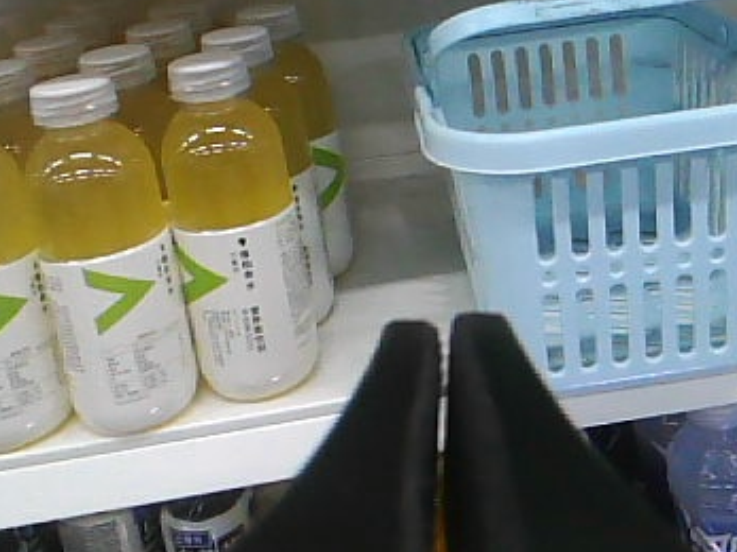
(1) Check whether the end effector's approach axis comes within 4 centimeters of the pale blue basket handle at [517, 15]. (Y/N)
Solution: N.
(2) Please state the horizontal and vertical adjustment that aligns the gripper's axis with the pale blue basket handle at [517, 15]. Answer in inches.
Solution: 1.6 inches to the right, then 2.2 inches down.
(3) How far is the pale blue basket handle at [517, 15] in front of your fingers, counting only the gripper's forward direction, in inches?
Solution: 14.0 inches.
